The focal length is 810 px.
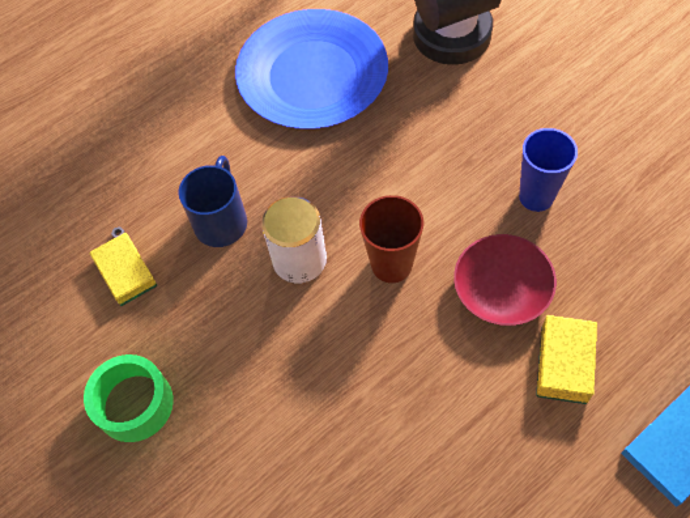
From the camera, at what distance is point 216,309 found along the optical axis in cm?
108.3

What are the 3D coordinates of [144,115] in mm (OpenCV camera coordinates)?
(-307, -219, 1244)

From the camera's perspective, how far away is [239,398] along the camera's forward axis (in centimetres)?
102.3

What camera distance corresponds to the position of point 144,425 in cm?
97.1

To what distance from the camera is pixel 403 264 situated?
1.03m

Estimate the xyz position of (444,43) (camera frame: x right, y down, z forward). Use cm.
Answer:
(15.2, -32.8, 123.3)

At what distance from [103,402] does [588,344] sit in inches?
24.11

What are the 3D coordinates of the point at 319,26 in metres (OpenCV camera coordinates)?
(-0.041, -0.370, 1.294)

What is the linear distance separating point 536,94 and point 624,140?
14.8 cm

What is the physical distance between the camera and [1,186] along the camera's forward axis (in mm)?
1196

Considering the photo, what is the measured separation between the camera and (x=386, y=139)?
1.20 metres

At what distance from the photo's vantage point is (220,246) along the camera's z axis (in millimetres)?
1126

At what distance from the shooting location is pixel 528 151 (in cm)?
107.5

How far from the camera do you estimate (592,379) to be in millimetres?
970
